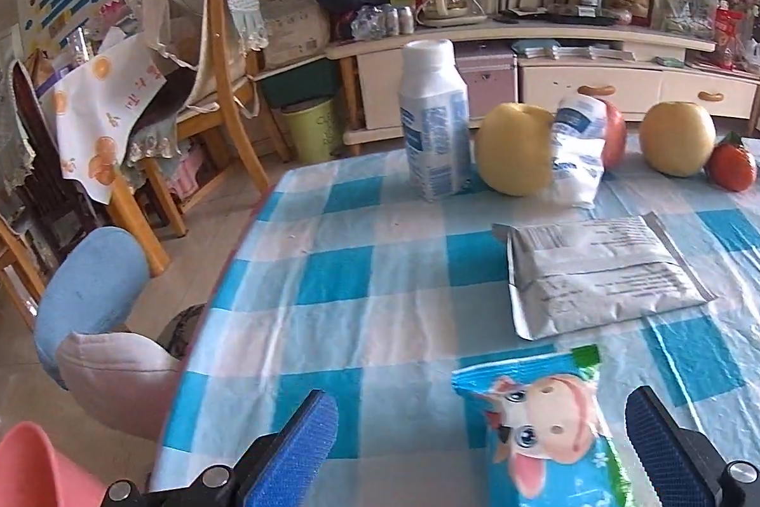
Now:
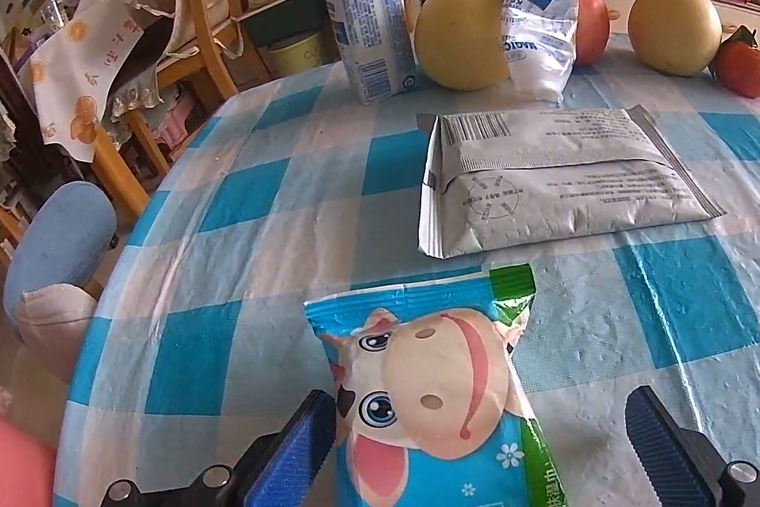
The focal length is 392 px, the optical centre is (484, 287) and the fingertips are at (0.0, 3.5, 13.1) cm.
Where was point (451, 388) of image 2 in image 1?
[567, 421]
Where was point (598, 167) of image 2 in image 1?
[629, 270]
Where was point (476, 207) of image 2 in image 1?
[552, 303]
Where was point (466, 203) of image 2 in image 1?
[545, 300]
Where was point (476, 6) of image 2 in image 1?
[532, 129]
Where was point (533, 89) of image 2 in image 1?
[573, 201]
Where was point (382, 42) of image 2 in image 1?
[450, 151]
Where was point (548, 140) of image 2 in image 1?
[593, 249]
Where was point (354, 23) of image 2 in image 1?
[429, 133]
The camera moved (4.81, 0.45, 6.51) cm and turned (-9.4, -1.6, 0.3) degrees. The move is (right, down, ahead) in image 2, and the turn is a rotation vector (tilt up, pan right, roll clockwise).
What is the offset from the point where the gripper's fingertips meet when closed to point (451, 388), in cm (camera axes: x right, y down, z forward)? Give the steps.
Same point in image 1: (567, 421)
Lens distortion: too large to triangulate
Depth by eye ≈ 9.7 cm
Right of the camera = (x − centre x) × depth / focal length = (451 − 484) × 9.7 / 392 = -0.8 cm
Down from the camera = (y − centre y) × depth / focal length = (388 − 287) × 9.7 / 392 = 2.5 cm
Offset = (right, down, depth) − fingertips = (-0.8, 2.5, 9.7) − (0.0, 3.5, 13.1) = (-0.8, -1.0, -3.4) cm
Between the fingers? maybe
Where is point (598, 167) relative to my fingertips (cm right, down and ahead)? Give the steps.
Same point in image 1: (629, 270)
Lens distortion: small
Corrected for the turn = (629, 270) rotated by (9.4, 1.6, -0.3) degrees = (645, 203)
Disparity in x = 645 − 598 = 47 px
Pixels from centre = 645 − 484 = 161 px
Depth = (focal length × move right − pixels from centre × move ahead) / disparity = (392 × 4.81 − 161 × 6.51) / 47 = (1885.52 − 1048.11) / 47 = 837.41 / 47 = 17.8 cm
Right of the camera ≈ 5.5 cm
Down from the camera ≈ -5.8 cm
Offset = (right, down, depth) − fingertips = (5.5, -5.8, 17.8) − (0.0, 3.5, 13.1) = (5.5, -9.3, 4.7) cm
Between the fingers? no
